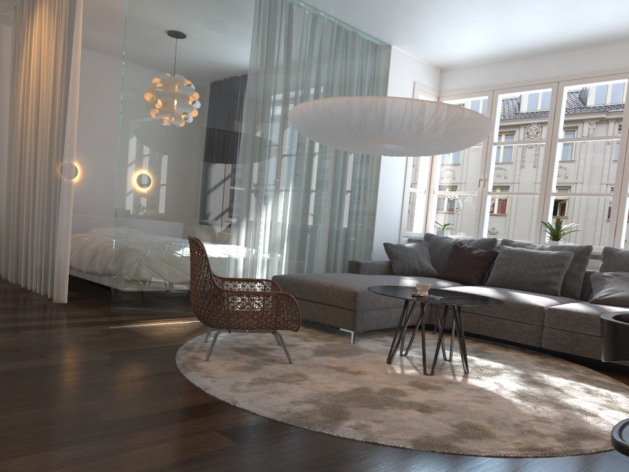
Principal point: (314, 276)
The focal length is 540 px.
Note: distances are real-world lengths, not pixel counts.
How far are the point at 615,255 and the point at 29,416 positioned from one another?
14.2ft

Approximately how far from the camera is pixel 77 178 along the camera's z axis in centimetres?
679

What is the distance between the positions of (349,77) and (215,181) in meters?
1.87

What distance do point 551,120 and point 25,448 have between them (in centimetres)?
535

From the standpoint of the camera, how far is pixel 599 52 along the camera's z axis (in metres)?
5.12

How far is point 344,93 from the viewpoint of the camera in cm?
525

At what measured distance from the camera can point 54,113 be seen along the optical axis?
468 cm

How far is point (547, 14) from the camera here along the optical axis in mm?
4590

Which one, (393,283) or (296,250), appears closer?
(393,283)

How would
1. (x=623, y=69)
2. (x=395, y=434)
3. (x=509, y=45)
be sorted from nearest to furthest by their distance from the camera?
(x=395, y=434)
(x=623, y=69)
(x=509, y=45)

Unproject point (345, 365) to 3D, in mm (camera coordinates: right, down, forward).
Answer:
(188, 541, 3297)

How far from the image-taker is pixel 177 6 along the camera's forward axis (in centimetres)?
394

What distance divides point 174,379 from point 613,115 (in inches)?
2459

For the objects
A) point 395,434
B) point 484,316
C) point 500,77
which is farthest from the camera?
point 500,77

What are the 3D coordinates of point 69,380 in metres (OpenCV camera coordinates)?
(-1.18, 0.50, 2.62)

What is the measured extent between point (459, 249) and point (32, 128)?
4.16 meters

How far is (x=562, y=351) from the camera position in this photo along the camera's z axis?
12.7 ft

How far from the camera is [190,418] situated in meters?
2.25

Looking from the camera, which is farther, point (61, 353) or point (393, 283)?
point (393, 283)

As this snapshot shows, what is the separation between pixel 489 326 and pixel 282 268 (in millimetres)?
1861

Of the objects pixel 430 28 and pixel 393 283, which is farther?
pixel 430 28

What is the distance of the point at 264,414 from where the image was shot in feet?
7.71

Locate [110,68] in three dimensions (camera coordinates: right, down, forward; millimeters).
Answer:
(-2593, -2651, 6917)
